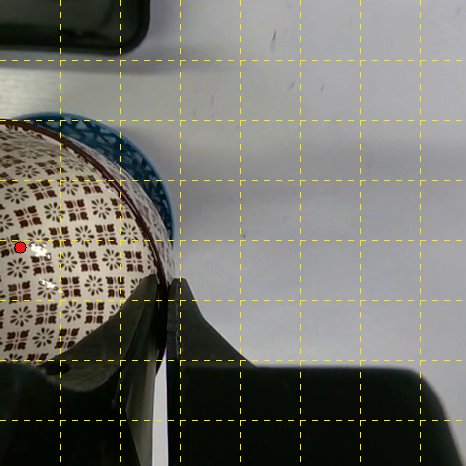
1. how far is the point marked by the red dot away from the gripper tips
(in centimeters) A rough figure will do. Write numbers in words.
eight centimetres
